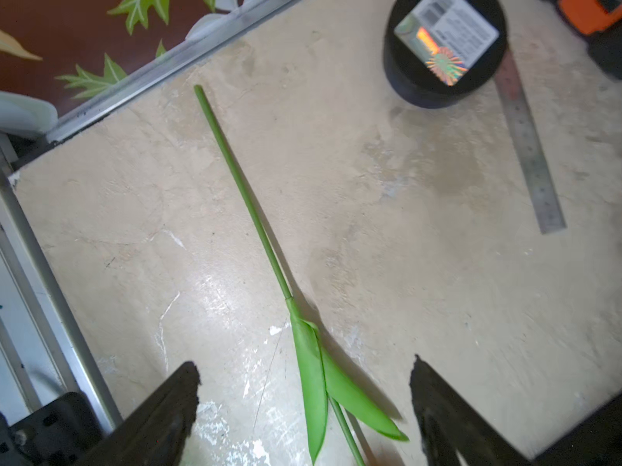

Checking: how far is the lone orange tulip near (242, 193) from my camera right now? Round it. Approx. 19 centimeters.
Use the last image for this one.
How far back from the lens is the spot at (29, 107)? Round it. Approx. 21 centimeters.
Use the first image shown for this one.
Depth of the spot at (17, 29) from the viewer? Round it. Approx. 16 centimeters.
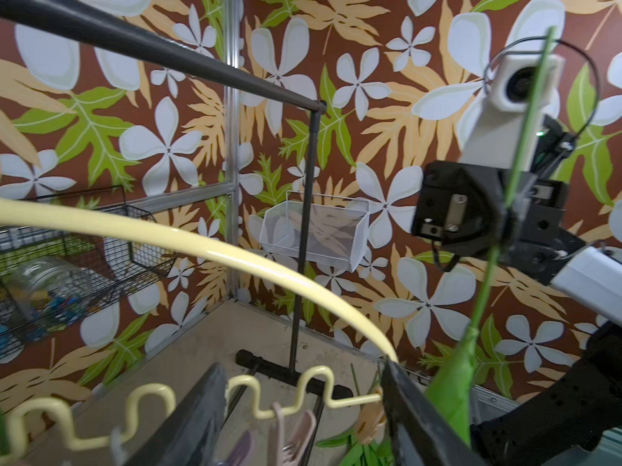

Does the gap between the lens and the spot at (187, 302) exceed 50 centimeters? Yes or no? Yes.
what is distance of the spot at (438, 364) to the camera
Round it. Approx. 76 centimeters.
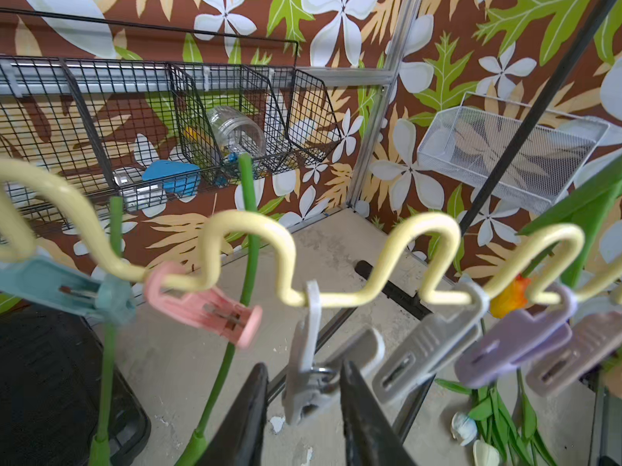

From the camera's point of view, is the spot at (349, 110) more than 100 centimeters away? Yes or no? No.
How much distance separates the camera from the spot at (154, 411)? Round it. Approx. 40 centimeters.
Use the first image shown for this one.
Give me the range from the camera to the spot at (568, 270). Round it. Approx. 19 centimeters.
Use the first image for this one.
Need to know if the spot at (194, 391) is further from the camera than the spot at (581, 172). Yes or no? No.
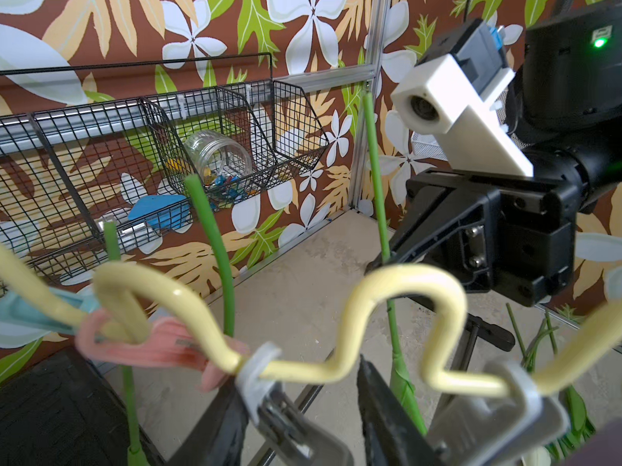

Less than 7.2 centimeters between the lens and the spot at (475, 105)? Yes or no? No.
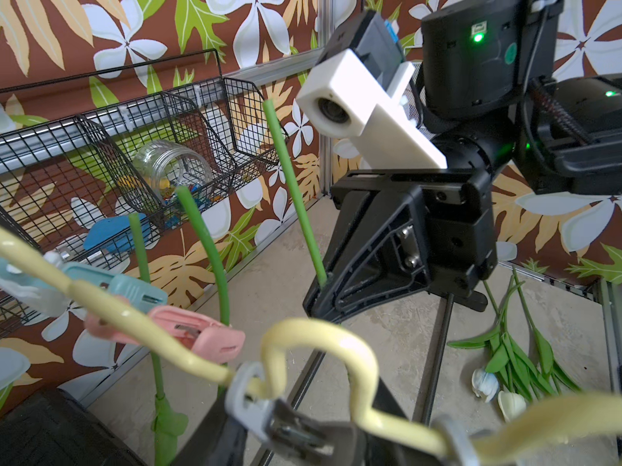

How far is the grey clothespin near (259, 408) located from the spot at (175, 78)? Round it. Approx. 48 centimeters.
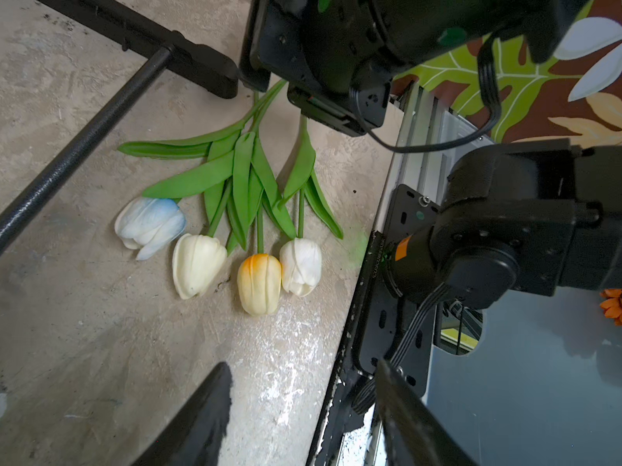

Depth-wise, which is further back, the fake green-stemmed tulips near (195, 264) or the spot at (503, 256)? The fake green-stemmed tulips near (195, 264).
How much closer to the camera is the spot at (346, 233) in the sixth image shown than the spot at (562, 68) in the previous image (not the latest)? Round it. 19 centimeters.
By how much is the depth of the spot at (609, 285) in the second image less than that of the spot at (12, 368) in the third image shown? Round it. 6 centimeters.
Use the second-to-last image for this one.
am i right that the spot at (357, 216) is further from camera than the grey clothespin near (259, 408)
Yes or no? Yes.
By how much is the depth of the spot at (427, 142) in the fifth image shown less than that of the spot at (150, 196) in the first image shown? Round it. 5 centimeters.
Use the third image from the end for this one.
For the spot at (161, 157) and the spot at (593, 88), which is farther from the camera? The spot at (161, 157).
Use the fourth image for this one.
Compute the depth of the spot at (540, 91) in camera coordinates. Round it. Approx. 17 centimeters.
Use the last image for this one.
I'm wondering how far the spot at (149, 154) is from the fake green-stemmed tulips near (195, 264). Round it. Approx. 11 centimeters.
